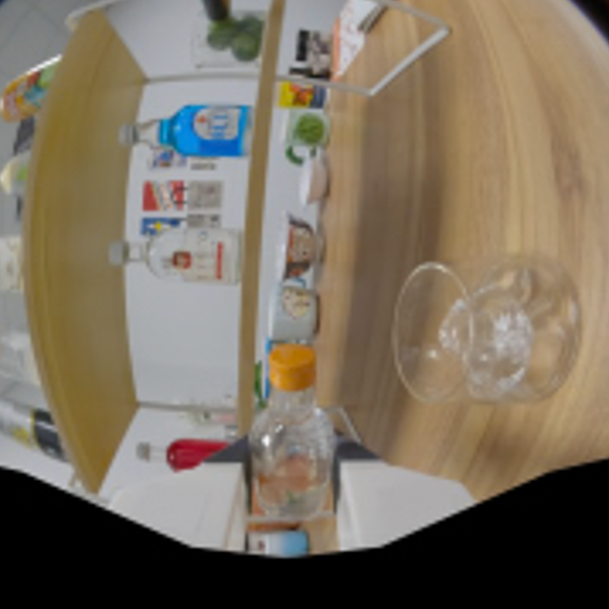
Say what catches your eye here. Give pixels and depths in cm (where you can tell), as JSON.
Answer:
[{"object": "orange cap", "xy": [290, 365]}, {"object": "wooden counter", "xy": [569, 130]}, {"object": "round stemless glass", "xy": [488, 335]}, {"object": "red-capped bottle", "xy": [195, 454], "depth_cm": 22.6}, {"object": "red label", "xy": [185, 256], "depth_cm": 17.7}, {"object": "blue bottle", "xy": [202, 130], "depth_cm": 16.0}]

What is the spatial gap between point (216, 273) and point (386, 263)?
0.211 metres

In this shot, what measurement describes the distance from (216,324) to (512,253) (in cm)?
206.9

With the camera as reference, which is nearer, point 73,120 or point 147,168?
point 73,120

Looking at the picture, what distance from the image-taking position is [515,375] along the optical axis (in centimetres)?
10.4

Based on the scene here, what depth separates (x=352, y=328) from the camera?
43.4 centimetres

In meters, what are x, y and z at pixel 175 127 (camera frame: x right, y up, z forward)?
(-0.085, 0.118, 0.159)

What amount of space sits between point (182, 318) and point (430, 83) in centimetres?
208.7

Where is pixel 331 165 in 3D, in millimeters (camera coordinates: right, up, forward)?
(58, 281, 553)

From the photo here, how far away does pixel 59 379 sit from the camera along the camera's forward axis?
18.1cm

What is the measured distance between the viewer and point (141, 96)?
275mm

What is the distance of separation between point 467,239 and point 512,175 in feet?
0.212

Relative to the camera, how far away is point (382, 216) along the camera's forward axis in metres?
0.337

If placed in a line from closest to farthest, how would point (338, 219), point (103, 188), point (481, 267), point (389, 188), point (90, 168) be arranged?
point (481, 267), point (90, 168), point (103, 188), point (389, 188), point (338, 219)

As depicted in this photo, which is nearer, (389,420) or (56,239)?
(56,239)

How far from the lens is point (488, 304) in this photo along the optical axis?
10.0cm

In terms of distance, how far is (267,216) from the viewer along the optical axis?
194.0 cm

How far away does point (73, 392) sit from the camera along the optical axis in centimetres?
20.1
